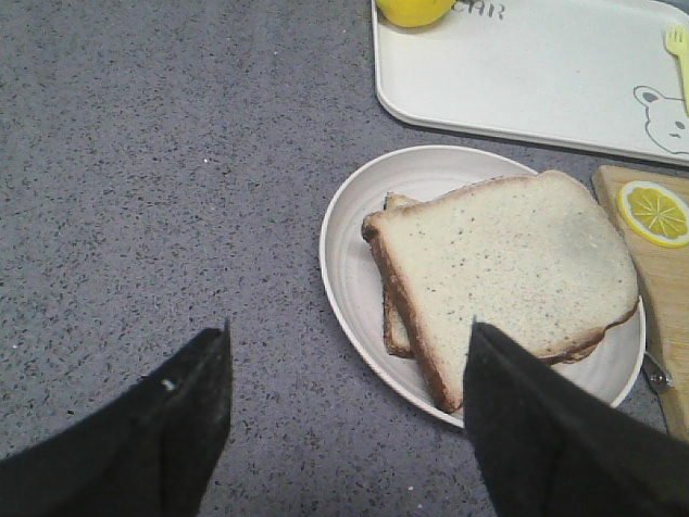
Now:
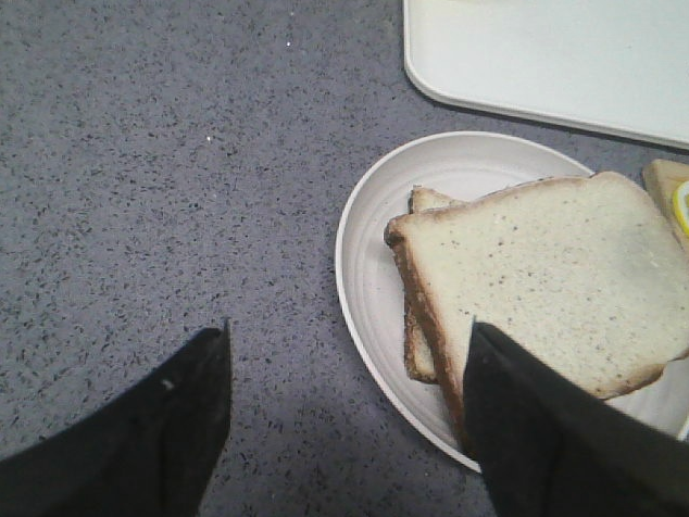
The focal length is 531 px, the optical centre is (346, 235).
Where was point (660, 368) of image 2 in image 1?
[601, 331]
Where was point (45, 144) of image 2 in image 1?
[62, 170]
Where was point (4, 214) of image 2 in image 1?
[29, 228]
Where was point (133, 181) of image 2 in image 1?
[140, 198]
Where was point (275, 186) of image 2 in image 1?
[265, 198]
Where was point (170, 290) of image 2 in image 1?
[176, 288]
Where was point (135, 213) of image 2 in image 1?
[143, 225]
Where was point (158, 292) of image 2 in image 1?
[166, 290]
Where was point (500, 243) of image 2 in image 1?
[460, 232]
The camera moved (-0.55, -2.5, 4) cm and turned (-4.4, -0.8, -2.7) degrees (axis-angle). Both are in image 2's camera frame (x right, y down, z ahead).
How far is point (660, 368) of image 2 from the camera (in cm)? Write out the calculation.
Match in image 1: (601, 331)
Lens distortion: small
With the camera's turn undone = (601, 331) rotated by (4.4, 0.8, 2.7) degrees = (603, 302)
Shift in y = 302 - 368 = -66 px
Pixels from centre = 302 - 235 = 67 px
Depth = (focal length × move down - pixels from centre × move ahead) / shift = (531 × (-2.5) - 67 × 4) / (-66) = (-1327.5 - 268) / (-66) = -1595.5 / (-66) = 24.2 cm
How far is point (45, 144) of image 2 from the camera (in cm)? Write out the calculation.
Match in image 1: (62, 170)
Lens distortion: small
With the camera's turn undone = (62, 170) rotated by (4.4, 0.8, 2.7) degrees = (72, 115)
Shift in y = 115 - 144 = -29 px
Pixels from centre = 115 - 235 = -120 px
Depth = (focal length × move down - pixels from centre × move ahead) / shift = (531 × (-2.5) - (-120) × 4) / (-29) = (-1327.5 - (-480)) / (-29) = -847.5 / (-29) = 29.2 cm
